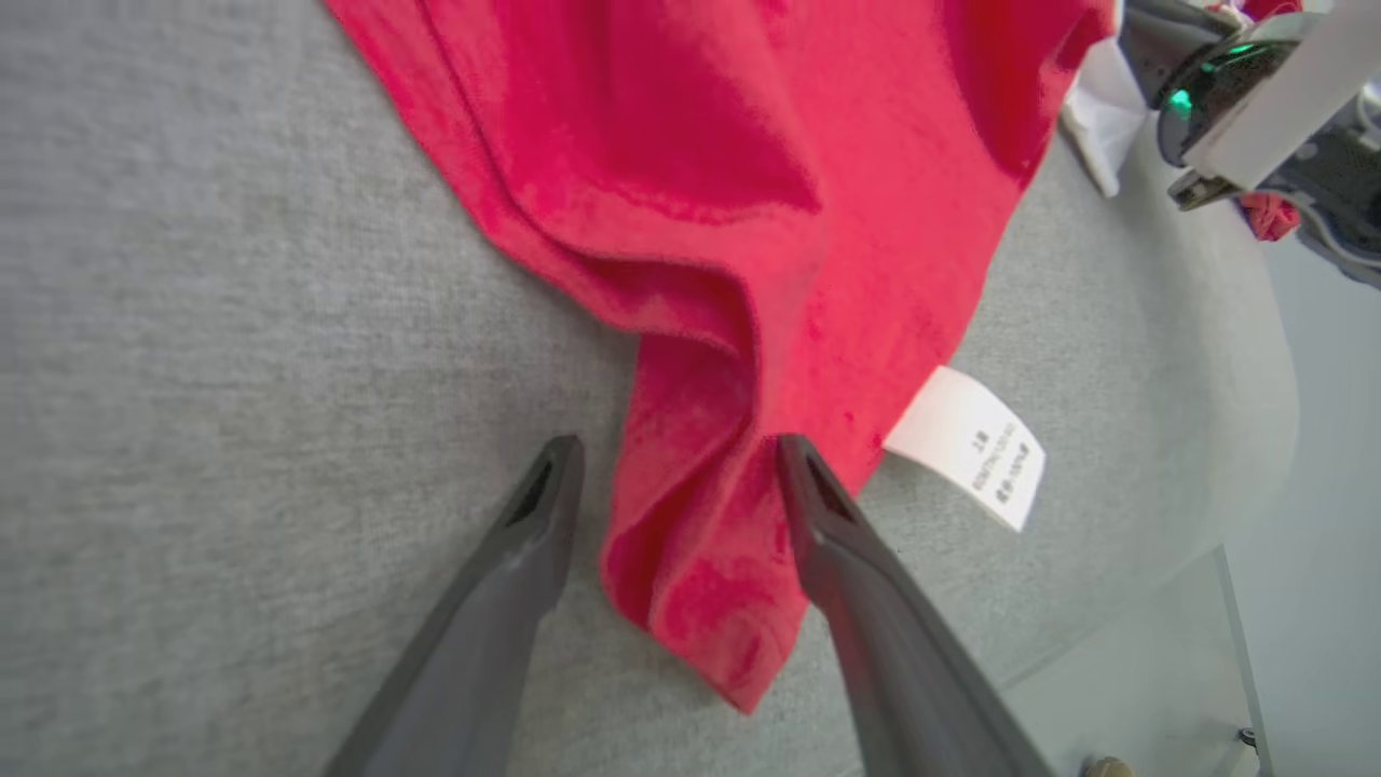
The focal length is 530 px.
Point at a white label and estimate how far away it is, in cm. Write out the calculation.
Position in the image: (966, 448)
Edge pixels: (912, 402), (1039, 484)
Apparent size = √((1039 − 912)² + (484 − 402)²) = 151 px
Actual size ≈ 3.2 cm
Depth = focal length × actual size ÷ apparent size = 530 × 3.2 ÷ 151 = 11.2 cm
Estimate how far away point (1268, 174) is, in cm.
15.7
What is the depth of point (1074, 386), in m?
0.18
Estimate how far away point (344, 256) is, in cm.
7.2
